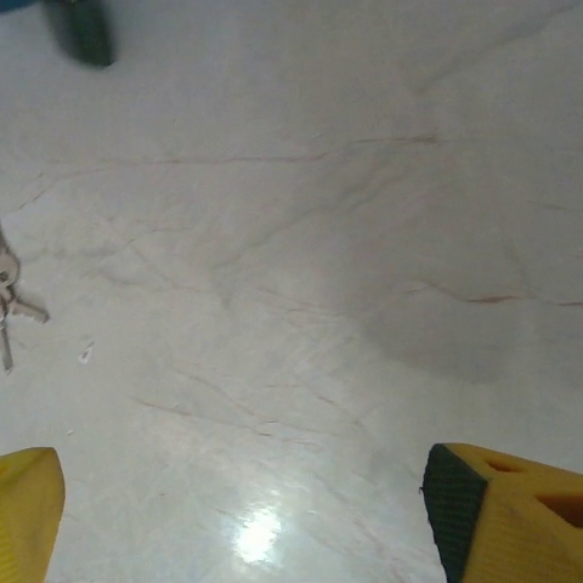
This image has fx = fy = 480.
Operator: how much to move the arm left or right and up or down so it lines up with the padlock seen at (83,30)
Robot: 6.8 cm left, then 8.4 cm up
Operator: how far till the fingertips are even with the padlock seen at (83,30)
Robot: 16.1 cm
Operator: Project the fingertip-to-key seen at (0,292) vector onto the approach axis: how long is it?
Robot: 14.2 cm
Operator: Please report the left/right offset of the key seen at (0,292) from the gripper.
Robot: 11.9 cm left
